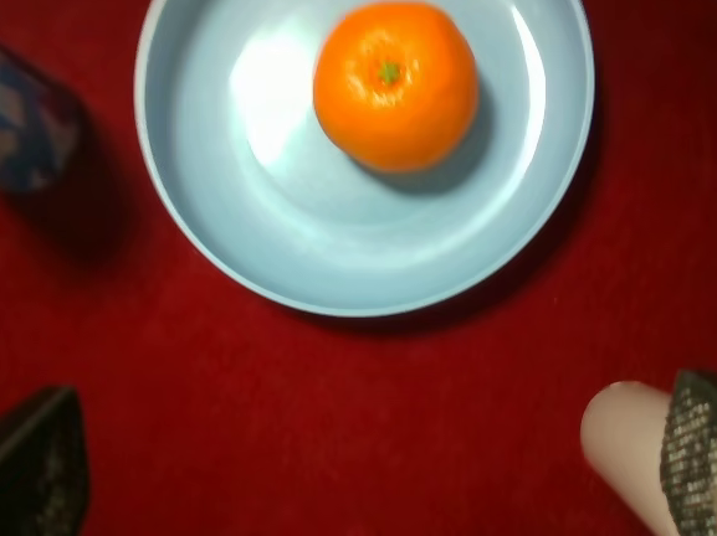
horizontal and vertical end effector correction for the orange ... Right 0.8 inches, up 0.5 inches
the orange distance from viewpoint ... 12.5 inches
